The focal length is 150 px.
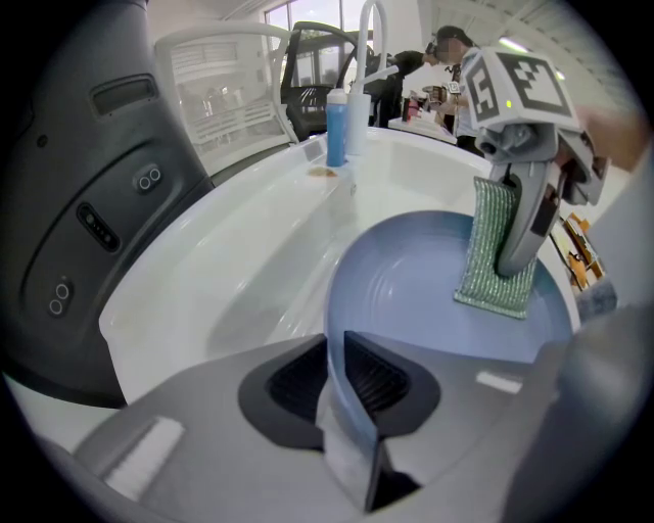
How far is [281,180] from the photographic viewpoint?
0.194m

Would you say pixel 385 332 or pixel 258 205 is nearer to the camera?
pixel 385 332

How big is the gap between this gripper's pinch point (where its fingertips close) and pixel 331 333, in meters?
0.007

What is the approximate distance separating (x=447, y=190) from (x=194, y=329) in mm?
556

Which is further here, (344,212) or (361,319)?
(344,212)

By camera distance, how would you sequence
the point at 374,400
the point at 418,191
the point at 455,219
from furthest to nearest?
the point at 418,191 → the point at 455,219 → the point at 374,400

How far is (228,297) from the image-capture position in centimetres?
10.1

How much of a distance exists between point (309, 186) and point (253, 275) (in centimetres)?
13.5

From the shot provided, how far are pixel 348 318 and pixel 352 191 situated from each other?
0.194 m

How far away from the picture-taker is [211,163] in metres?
0.384

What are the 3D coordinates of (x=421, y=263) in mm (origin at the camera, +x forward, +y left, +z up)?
(158, -104, -3)

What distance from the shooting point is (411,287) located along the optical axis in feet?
0.482

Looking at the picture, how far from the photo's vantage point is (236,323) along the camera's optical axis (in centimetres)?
10.2

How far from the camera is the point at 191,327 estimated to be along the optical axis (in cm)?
8.2

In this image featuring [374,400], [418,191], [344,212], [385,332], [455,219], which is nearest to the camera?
[374,400]

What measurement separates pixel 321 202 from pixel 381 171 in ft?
1.022

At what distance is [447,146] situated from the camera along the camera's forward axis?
0.310 metres

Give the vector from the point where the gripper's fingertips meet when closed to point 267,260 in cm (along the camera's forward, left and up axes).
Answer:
(1.3, 6.0, 5.3)

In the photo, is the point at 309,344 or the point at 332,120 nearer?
the point at 309,344

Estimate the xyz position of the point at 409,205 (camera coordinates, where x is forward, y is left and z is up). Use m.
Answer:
(0.378, -0.217, 0.149)

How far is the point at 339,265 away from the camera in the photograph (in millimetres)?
139

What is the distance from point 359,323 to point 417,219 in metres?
0.133

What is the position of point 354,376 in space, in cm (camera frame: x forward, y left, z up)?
(9.3, -1.8, -8.2)

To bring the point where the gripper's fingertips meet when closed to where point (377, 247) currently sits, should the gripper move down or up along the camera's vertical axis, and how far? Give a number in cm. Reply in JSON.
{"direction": "up", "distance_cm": 6.7}

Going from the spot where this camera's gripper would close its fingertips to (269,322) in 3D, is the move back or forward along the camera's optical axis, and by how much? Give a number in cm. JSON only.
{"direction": "forward", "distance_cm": 2.1}

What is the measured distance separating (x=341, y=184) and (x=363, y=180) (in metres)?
0.090

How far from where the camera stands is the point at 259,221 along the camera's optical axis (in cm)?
14.7
